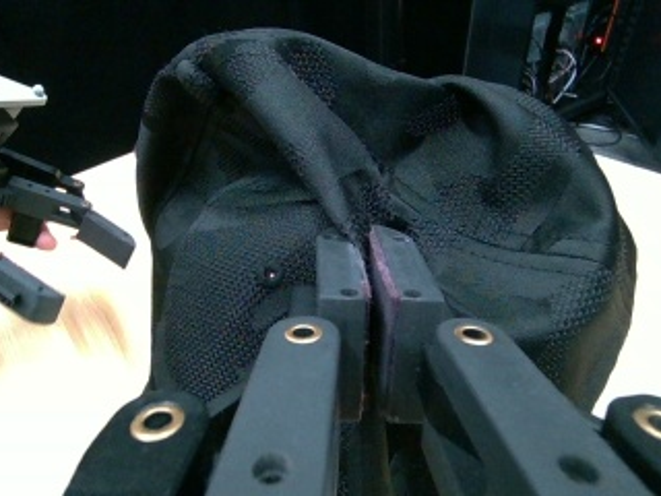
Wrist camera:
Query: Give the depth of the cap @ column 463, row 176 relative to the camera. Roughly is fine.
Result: around 0.13 meters
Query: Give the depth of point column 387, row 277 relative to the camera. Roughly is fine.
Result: around 0.08 meters
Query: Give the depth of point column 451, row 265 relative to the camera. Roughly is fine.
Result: around 0.11 meters
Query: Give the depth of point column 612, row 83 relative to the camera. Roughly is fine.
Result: around 1.82 meters
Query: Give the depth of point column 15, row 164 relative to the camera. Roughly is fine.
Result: around 0.28 meters
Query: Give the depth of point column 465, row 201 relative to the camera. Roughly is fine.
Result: around 0.12 meters
